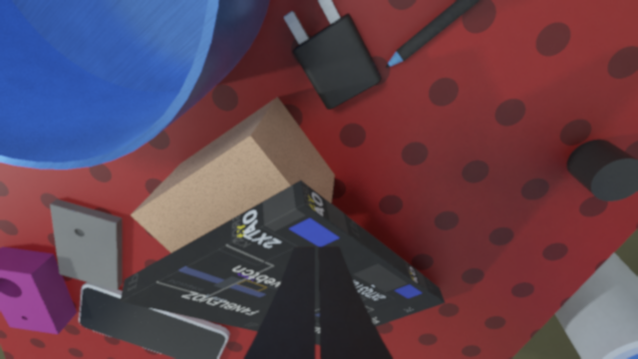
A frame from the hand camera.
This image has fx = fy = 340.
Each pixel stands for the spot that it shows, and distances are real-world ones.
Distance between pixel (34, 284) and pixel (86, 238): 7 centimeters
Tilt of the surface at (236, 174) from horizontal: 0 degrees
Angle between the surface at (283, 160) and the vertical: 0 degrees
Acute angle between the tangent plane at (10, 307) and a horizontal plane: 0 degrees
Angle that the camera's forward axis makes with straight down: 30 degrees
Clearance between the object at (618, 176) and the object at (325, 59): 14 centimeters
